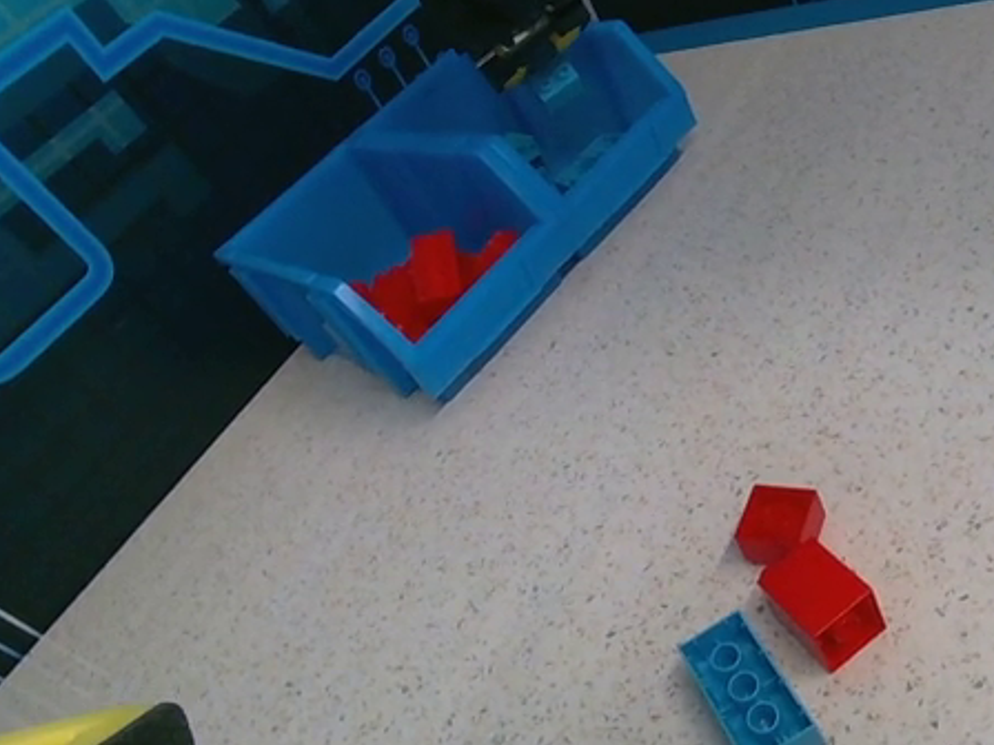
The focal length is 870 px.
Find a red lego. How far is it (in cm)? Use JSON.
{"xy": [815, 593], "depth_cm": 35.3}
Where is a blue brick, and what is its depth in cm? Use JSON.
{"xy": [771, 732], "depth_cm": 33.3}
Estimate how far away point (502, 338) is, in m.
0.62
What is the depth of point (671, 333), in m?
0.55
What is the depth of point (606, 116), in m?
0.72
